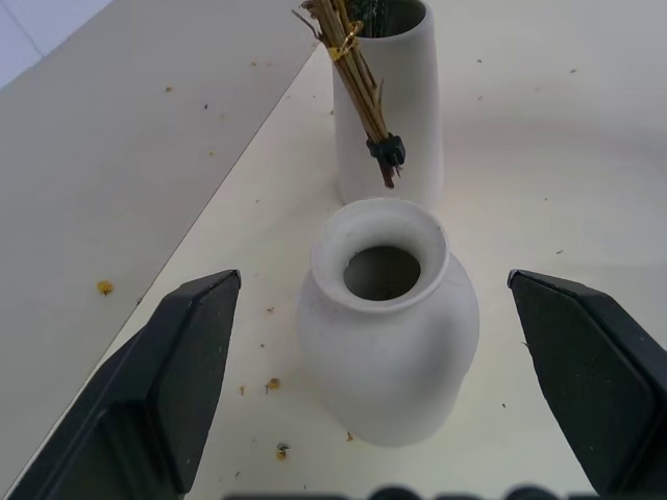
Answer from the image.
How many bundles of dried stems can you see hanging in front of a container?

One

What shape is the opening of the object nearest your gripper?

Round

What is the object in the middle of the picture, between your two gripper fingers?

A white vase

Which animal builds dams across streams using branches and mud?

Beavers build dams from branches and mud.

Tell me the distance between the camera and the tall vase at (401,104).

22.5 cm

